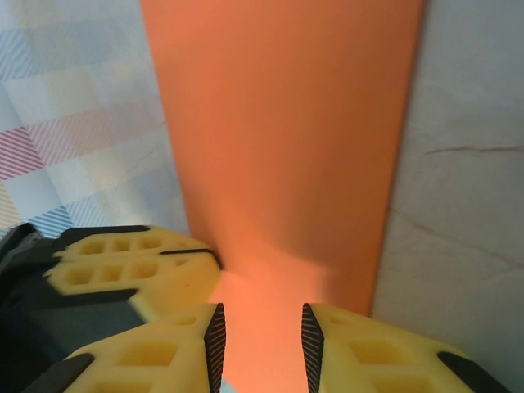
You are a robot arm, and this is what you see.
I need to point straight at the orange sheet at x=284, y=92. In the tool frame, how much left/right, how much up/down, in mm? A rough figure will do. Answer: 5 to the right / 61 up
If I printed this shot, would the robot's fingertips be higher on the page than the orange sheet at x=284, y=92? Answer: no
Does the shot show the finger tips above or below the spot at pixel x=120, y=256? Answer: below
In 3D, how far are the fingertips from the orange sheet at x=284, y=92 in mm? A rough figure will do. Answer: 62
